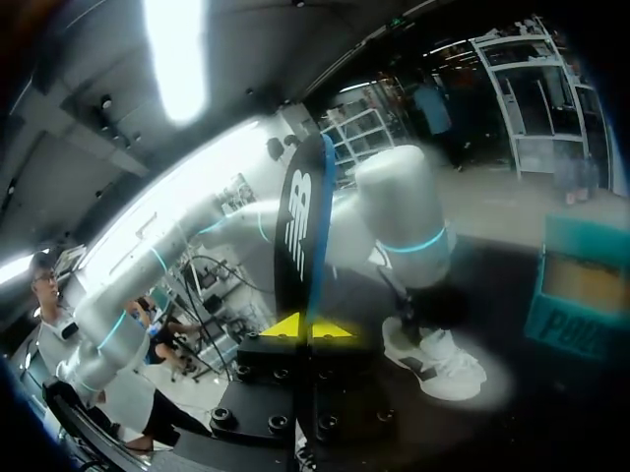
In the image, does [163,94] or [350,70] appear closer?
[163,94]

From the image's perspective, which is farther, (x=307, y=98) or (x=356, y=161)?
(x=307, y=98)

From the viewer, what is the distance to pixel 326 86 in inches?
162.29

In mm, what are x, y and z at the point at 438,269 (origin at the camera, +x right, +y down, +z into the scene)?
(181, 46, 247)

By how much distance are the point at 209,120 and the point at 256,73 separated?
5.084ft

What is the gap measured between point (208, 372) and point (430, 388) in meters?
2.342

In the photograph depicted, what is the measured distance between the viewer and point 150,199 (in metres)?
3.508

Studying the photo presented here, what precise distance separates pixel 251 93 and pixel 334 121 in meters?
2.092

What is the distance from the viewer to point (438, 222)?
22.9 cm

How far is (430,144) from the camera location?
3.482 m

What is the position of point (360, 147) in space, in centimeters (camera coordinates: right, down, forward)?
(108.8, -188.1, 396.0)

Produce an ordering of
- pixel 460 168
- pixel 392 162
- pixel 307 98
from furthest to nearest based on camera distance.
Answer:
1. pixel 307 98
2. pixel 460 168
3. pixel 392 162

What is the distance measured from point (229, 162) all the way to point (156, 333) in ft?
12.317

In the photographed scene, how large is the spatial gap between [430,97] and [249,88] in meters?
3.784

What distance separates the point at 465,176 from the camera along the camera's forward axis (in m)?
2.342

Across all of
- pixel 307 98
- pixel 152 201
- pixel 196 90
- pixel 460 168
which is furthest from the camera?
pixel 307 98

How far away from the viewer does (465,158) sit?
2.763 meters

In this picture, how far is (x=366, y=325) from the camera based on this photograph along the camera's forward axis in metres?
0.577

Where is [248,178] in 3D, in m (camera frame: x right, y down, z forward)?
(-1.322, -1.292, 4.325)

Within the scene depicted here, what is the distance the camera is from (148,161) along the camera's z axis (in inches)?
133.65

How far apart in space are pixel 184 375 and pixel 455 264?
2942mm

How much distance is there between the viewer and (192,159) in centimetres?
379.2

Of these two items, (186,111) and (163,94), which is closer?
(163,94)
